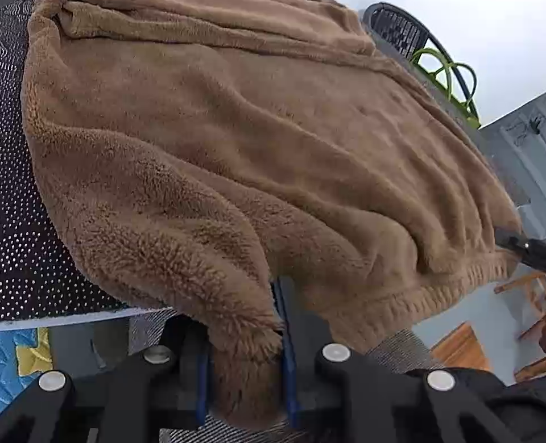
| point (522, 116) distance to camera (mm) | 2105 |
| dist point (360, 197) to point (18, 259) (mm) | 205 |
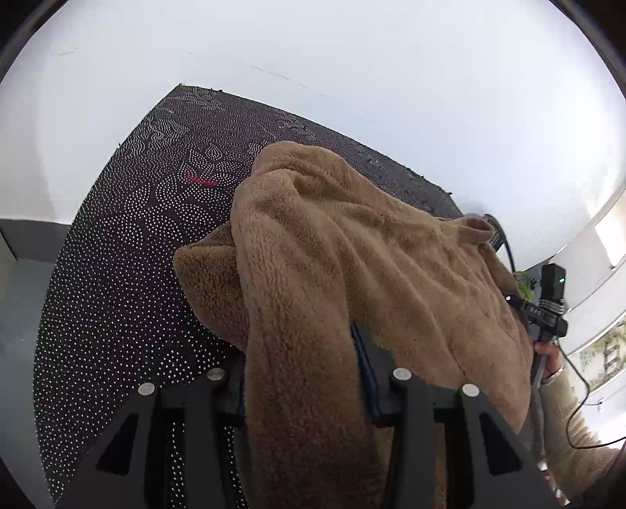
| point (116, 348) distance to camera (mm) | 84 |
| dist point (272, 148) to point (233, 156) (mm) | 73 |
